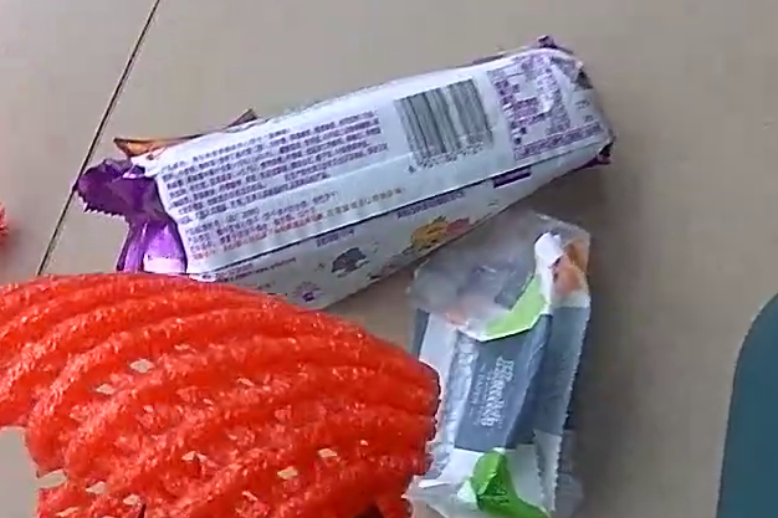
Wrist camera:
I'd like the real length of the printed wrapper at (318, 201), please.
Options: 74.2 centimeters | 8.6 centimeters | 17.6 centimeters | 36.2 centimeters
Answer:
17.6 centimeters
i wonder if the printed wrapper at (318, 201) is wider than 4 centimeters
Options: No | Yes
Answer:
Yes
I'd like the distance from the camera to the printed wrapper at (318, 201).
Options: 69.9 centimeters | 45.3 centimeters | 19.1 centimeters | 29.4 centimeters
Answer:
29.4 centimeters
